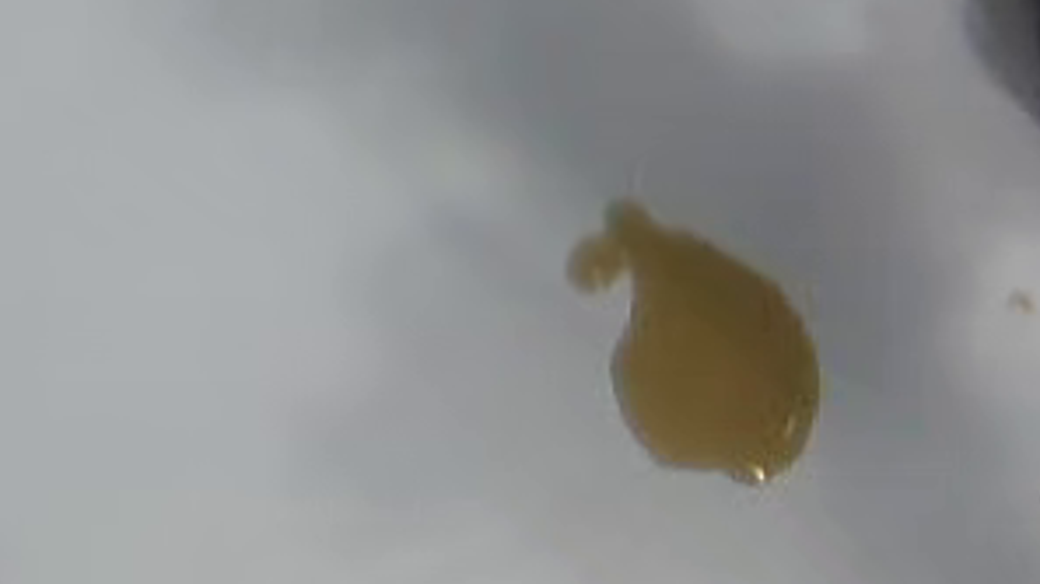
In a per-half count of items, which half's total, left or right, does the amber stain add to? right
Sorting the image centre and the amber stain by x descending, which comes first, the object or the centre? the object
